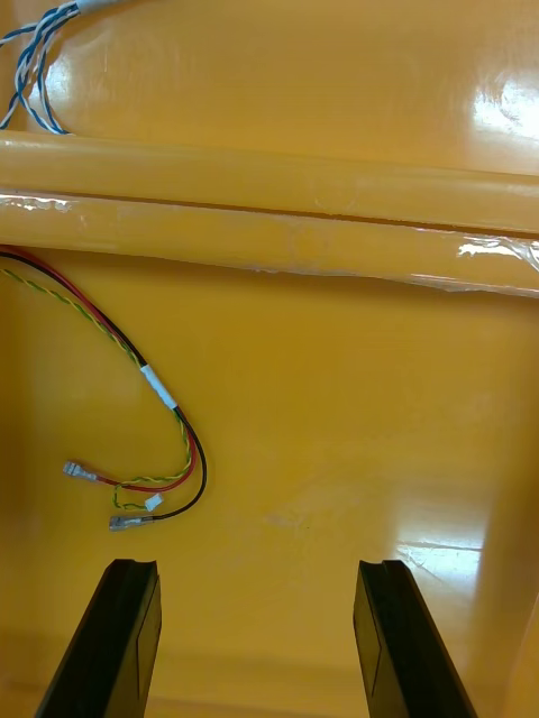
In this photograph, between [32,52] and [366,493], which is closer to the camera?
[32,52]

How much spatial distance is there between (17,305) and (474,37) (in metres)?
0.218

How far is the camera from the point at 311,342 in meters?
0.202

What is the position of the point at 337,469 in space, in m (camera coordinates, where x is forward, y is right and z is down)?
(0.219, 0.038, 0.055)

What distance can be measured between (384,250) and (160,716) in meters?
0.298

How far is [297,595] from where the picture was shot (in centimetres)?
24.2

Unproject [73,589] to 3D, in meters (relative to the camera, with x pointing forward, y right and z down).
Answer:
(0.246, -0.104, 0.129)

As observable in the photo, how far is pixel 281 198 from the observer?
0.124 metres

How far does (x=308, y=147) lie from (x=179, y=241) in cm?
8.4

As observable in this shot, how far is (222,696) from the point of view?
10.40 inches

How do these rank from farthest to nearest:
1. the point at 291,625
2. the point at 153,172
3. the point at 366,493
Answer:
the point at 291,625, the point at 366,493, the point at 153,172

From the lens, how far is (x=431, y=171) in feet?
0.403

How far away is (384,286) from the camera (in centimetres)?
19.4

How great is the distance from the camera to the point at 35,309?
0.663 feet

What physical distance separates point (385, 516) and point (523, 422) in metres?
0.081

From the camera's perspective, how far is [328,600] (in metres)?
0.242

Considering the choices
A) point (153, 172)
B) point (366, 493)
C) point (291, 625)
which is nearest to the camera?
point (153, 172)

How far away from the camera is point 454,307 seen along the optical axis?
0.195m

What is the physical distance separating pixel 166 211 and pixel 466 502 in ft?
0.650

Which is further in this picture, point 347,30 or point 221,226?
point 347,30

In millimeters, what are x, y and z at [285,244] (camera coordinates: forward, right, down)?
(127, 7, -33)

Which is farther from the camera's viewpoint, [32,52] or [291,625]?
[291,625]

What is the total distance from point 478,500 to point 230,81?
223 mm
